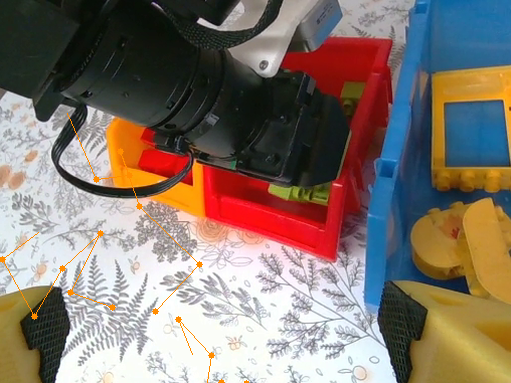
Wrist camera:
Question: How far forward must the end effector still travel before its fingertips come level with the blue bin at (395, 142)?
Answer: That'd be 14.4 centimeters.

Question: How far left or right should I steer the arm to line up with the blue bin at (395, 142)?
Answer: About 10.6 centimeters to the right, I think.

